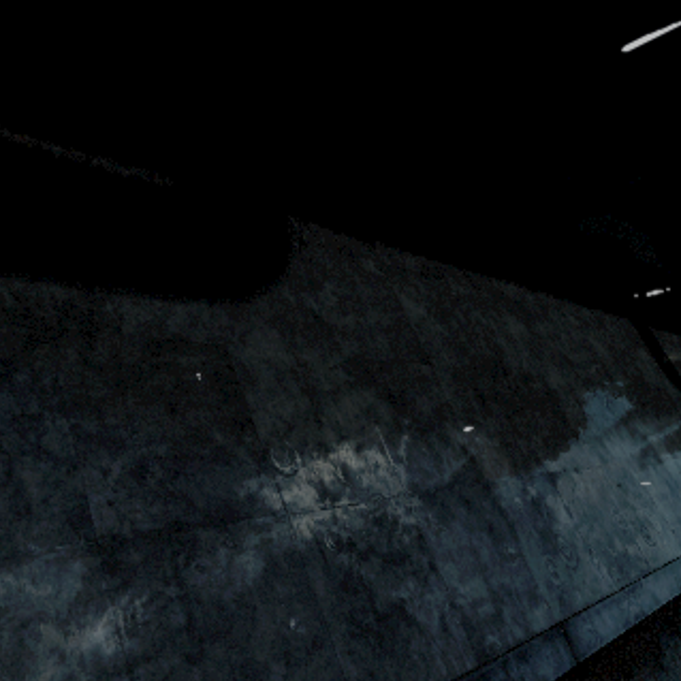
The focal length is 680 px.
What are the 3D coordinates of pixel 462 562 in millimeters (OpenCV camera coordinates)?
(923, 1699, 5108)

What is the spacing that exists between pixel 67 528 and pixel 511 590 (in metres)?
3.60

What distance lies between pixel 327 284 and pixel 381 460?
1730 mm

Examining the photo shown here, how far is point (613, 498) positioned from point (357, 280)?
4.04 metres

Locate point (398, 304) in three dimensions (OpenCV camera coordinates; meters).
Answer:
(0.57, -0.34, 6.81)

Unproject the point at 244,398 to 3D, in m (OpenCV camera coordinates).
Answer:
(-0.63, 0.39, 4.50)

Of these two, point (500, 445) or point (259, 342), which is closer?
point (259, 342)

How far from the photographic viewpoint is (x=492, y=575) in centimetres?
528

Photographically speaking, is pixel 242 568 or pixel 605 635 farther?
pixel 605 635

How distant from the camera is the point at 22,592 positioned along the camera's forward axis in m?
2.87

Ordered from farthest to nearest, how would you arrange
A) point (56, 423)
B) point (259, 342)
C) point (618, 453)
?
1. point (618, 453)
2. point (259, 342)
3. point (56, 423)

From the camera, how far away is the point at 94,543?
321 centimetres

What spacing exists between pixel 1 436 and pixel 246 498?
1405 millimetres

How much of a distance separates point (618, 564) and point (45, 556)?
5853 mm

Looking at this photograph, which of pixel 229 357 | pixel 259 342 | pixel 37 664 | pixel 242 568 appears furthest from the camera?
pixel 259 342

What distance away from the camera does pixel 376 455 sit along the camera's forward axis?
514cm

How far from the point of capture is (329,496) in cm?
452

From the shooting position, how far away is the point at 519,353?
831cm

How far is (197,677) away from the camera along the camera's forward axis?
10.4 feet

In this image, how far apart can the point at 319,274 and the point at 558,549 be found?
3350 millimetres

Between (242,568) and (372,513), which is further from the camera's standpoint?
(372,513)

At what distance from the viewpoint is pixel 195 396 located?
4.21 m

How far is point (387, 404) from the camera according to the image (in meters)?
5.64
